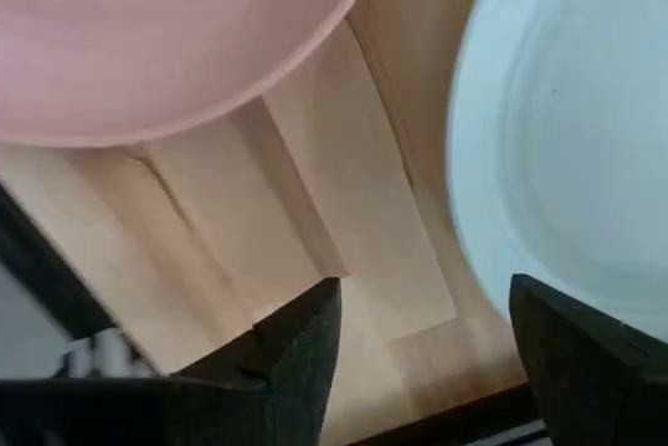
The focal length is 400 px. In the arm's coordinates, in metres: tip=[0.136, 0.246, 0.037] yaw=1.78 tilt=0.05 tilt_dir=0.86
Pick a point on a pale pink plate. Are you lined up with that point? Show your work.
Pale pink plate: pixel (112, 72)
Where the gripper would land: (410, 219)
Gap right in the image ≈ -0.089 m
Gap up in the image ≈ 0.055 m
Image right, in the arm's axes = (cos(yaw), sin(yaw)) = (cos(1.78), sin(1.78)) = (-0.208, 0.978)
Image up, in the arm's axes = (-sin(yaw), cos(yaw)) = (-0.978, -0.208)
Move = gap right × image right + gap up × image up = -0.089 × (-0.208, 0.978) + 0.055 × (-0.978, -0.208) = (-0.035, -0.098) m
New position = tip + move = (0.136, 0.246) + (-0.035, -0.098) = (0.101, 0.148) m
Length of the move = √((-0.035)² + (-0.098)²) = 0.104 m
Lined up (within 0.02 m)? 0.104 ≥ 0.02, so no
